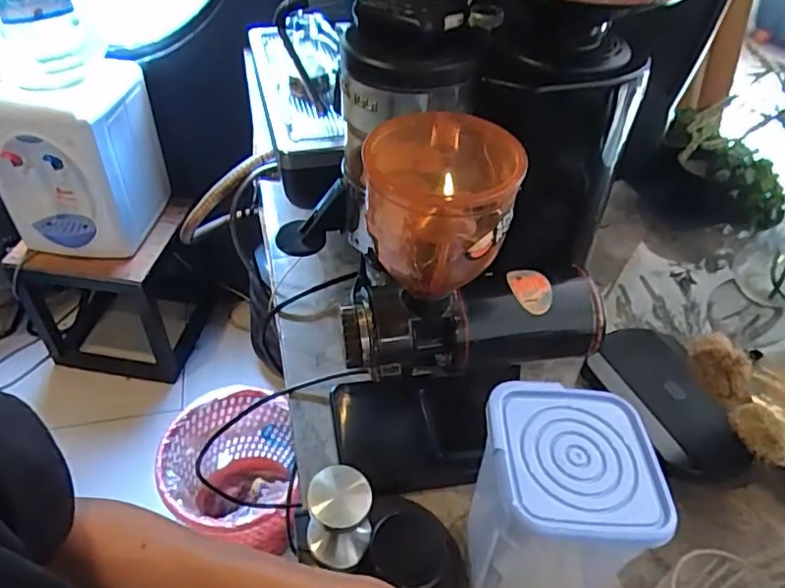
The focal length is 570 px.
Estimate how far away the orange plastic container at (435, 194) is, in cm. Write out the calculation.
Endpoints: (438, 111), (438, 299)
Physical span ≈ 13.3 cm
Span in the image = 299 − 111 = 188 px
Distance from the camera = focal length × physical span / span in the image = 570 × 13.3 / 188 = 40.3 cm
